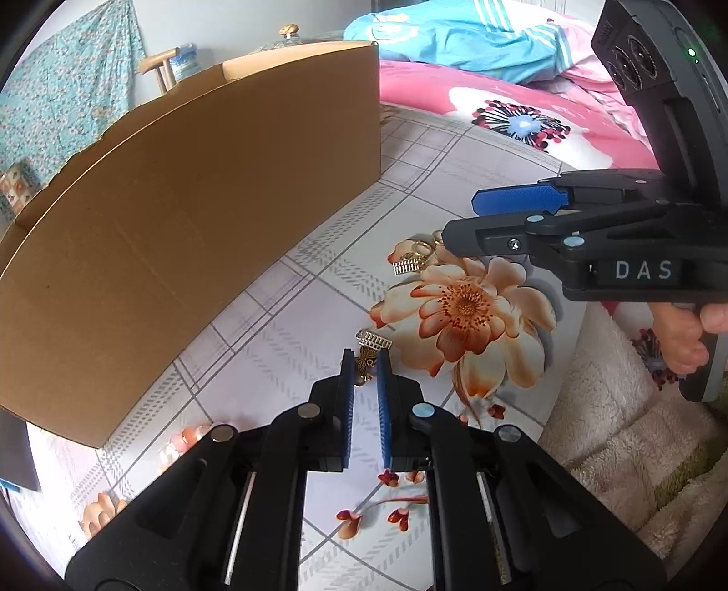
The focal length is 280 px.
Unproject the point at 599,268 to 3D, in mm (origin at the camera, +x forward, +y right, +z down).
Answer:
(60, 68, -6)

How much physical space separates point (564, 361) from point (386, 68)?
1.761 ft

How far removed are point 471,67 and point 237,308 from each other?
64.7 cm

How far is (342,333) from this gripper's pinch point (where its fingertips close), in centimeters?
2.0

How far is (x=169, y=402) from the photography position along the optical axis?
0.12 m

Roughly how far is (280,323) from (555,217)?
0.454ft

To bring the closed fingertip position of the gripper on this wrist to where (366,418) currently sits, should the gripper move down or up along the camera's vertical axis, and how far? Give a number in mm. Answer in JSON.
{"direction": "down", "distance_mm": 23}

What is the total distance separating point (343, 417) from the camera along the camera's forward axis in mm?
78

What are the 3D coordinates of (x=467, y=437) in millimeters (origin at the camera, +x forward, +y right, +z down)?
(65, 27, 40)

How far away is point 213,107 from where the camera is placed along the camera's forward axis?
80 millimetres

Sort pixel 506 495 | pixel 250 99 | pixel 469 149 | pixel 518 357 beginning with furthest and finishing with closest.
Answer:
1. pixel 469 149
2. pixel 518 357
3. pixel 250 99
4. pixel 506 495

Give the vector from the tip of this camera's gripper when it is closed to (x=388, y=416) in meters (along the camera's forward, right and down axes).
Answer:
(-0.049, 0.007, 0.005)

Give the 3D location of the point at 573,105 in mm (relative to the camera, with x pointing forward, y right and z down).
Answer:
(384, 456, -407)

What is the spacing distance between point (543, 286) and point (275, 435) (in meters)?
0.17

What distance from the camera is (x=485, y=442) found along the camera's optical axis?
6.5 centimetres

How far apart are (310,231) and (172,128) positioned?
0.12m

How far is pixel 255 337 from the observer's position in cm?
14.1

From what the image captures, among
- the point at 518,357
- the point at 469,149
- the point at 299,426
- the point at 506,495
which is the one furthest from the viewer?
the point at 469,149

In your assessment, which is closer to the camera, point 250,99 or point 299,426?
point 299,426

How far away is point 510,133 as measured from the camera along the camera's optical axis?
9.86 inches

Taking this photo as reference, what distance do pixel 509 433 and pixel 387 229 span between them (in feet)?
0.48

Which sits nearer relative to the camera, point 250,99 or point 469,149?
point 250,99

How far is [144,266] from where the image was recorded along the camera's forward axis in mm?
93

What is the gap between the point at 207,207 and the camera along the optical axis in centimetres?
10.8

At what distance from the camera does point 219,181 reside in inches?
4.14

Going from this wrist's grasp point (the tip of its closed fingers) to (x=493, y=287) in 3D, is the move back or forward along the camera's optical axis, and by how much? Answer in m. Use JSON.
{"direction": "forward", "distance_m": 0.021}

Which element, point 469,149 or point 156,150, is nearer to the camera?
point 156,150
